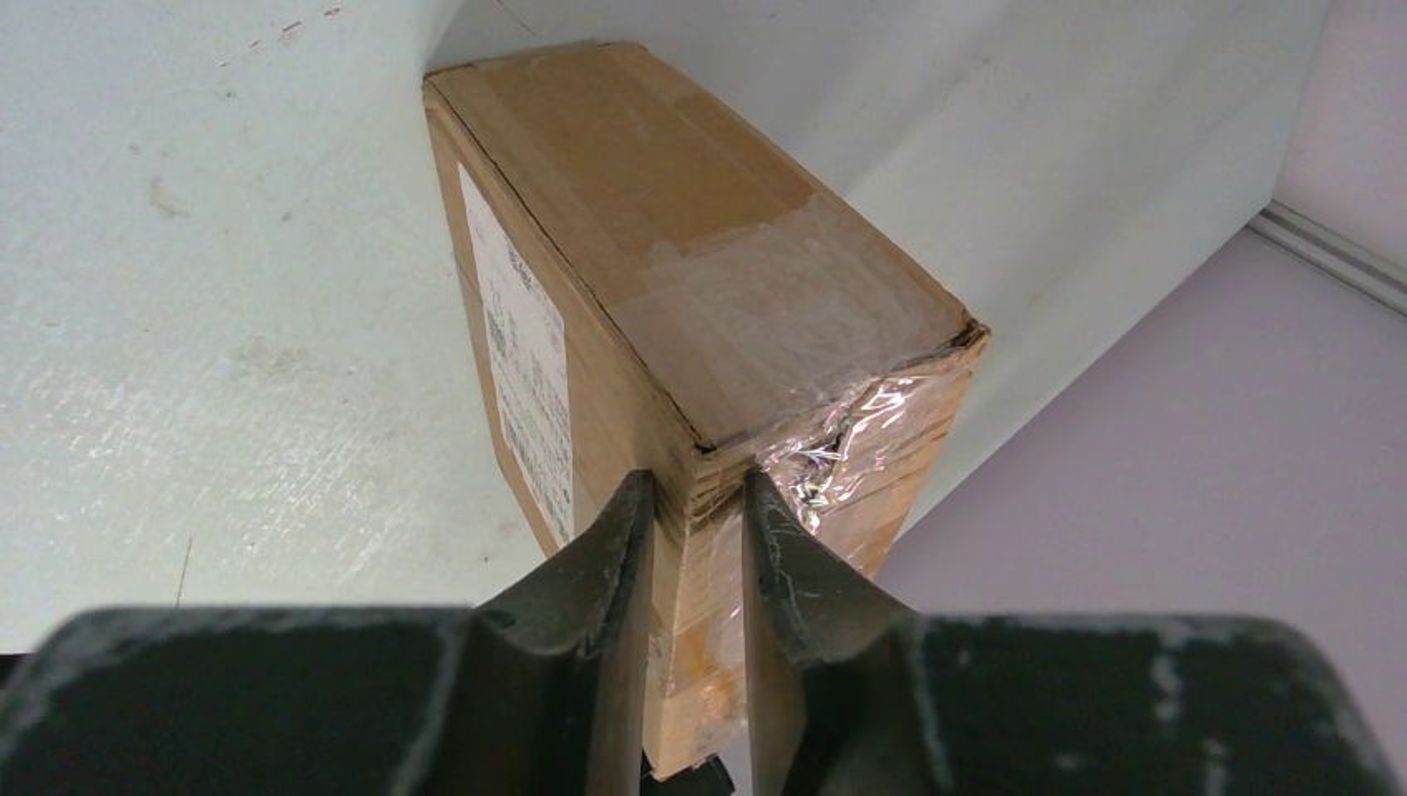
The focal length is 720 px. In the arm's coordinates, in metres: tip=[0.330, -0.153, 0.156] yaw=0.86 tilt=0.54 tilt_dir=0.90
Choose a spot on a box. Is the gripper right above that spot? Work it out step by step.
Box: pixel (715, 332)
Spot straight below the gripper: (696, 484)
Gap right in the picture ≈ 0.013 m
Gap up in the picture ≈ 0.026 m
Picture right, in the arm's axes = (cos(yaw), sin(yaw)) = (cos(0.86), sin(0.86)) = (0.652, 0.758)
Picture up, in the arm's axes = (-sin(yaw), cos(yaw)) = (-0.758, 0.652)
Move = gap right × picture right + gap up × picture up = 0.013 × (0.652, 0.758) + 0.026 × (-0.758, 0.652) = (-0.011, 0.027) m
New position = tip + move = (0.330, -0.153) + (-0.011, 0.027) = (0.319, -0.126) m
Length of the move = √((-0.011)² + 0.027²) = 0.029 m
Lined up (within 0.02 m)? 0.029 ≥ 0.02, so no
